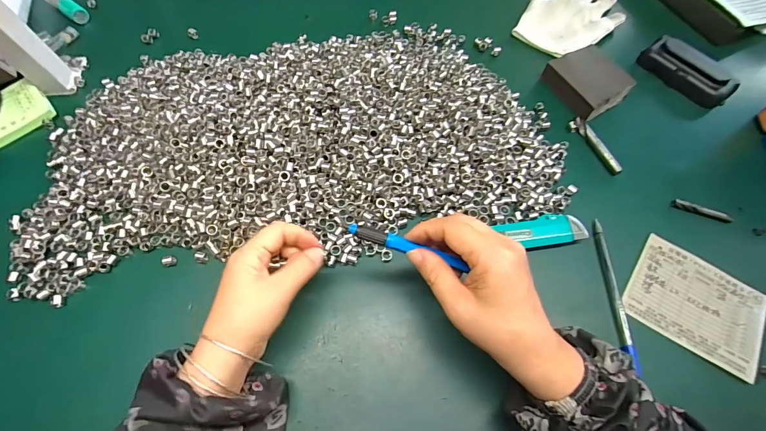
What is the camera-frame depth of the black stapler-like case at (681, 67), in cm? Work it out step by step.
Edge pixels: (648, 46), (729, 97)
True span across the line of sight ≈ 11.4 cm
Span in the image = √((729 − 648)² + (97 − 46)²) = 96 px
Focal length ≈ 360 px
Depth = focal length × true span / span in the image = 360 × 11.4 / 96 = 42.8 cm
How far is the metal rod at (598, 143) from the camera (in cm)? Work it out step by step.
Edge pixels: (576, 119), (619, 173)
True span across the line of sight ≈ 7.6 cm
Span in the image = √((619 − 576)² + (173 − 119)²) = 69 px
Depth = focal length × true span / span in the image = 360 × 7.6 / 69 = 39.7 cm
